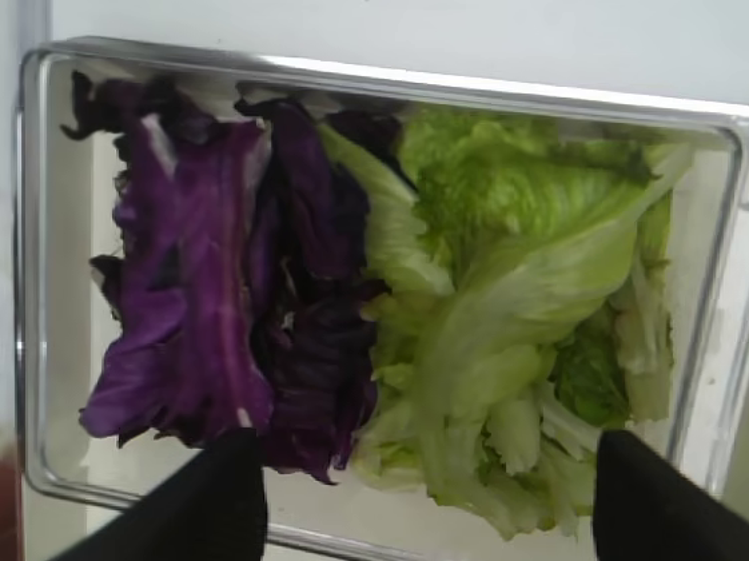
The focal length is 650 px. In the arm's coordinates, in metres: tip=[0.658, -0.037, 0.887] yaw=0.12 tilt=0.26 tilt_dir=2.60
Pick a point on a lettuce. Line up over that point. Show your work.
Lettuce: pixel (514, 314)
Where the gripper would land: (475, 372)
Offset right in the image ~ 0.010 m
Offset up in the image ~ 0.018 m
Image right, in the arm's axes = (cos(yaw), sin(yaw)) = (cos(0.12), sin(0.12)) = (0.993, 0.120)
Image up, in the arm's axes = (-sin(yaw), cos(yaw)) = (-0.120, 0.993)
Move = offset right * image right + offset up * image up = 0.010 * (0.993, 0.120) + 0.018 * (-0.120, 0.993) = (0.008, 0.019) m
New position = tip + move = (0.658, -0.037) + (0.008, 0.019) = (0.666, -0.018) m
Length of the move = sqrt(0.008**2 + 0.019**2) = 0.021 m
Lined up before the move (within 0.02 m)? 0.021 >= 0.02, so no
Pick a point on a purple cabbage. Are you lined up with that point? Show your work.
Purple cabbage: pixel (215, 286)
Where the gripper would land: (475, 372)
Offset right in the image ~ -0.079 m
Offset up in the image ~ 0.020 m
Image right, in the arm's axes = (cos(yaw), sin(yaw)) = (cos(0.12), sin(0.12)) = (0.993, 0.120)
Image up, in the arm's axes = (-sin(yaw), cos(yaw)) = (-0.120, 0.993)
Move = offset right * image right + offset up * image up = -0.079 * (0.993, 0.120) + 0.020 * (-0.120, 0.993) = (-0.081, 0.010) m
New position = tip + move = (0.658, -0.037) + (-0.081, 0.010) = (0.577, -0.027) m
Length of the move = sqrt((-0.081)**2 + 0.010**2) = 0.082 m
Lined up (within 0.02 m)? 0.082 >= 0.02, so no
